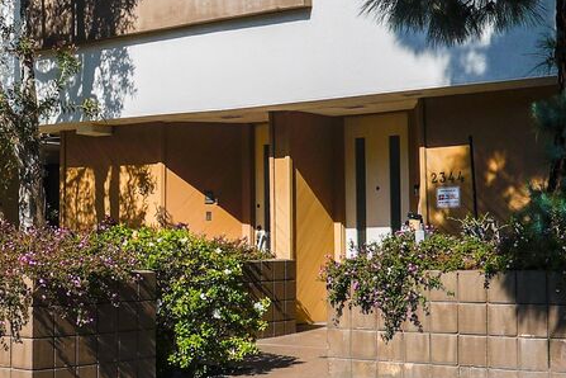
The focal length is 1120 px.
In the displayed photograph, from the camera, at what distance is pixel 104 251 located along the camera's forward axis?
1058 cm

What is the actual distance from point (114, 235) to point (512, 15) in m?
4.97

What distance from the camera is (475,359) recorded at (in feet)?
31.9

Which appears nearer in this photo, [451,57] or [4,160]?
[451,57]

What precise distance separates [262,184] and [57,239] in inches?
277

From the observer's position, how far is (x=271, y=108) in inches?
586

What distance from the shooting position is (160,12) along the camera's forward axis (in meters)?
15.5

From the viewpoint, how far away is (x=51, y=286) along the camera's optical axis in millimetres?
9616

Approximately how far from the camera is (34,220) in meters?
15.5

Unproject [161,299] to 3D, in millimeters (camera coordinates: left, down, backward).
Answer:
(1192, 1085, -11065)

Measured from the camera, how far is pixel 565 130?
9.68 m

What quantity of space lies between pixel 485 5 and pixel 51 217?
1161cm

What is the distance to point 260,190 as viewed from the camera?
57.5 ft

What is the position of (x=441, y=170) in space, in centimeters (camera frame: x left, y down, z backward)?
(-194, -24, -1435)

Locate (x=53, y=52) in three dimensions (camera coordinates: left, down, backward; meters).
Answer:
(3.46, -2.05, -16.68)

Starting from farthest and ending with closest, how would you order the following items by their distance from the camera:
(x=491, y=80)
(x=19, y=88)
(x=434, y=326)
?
(x=19, y=88), (x=491, y=80), (x=434, y=326)

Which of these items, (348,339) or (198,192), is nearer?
(348,339)

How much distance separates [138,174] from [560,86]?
8.78 metres

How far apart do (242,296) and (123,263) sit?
1635mm

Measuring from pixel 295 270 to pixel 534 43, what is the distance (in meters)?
4.77

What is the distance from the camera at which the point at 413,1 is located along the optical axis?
407 inches

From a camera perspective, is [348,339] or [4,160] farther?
[4,160]

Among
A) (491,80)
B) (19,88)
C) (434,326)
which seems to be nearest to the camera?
(434,326)
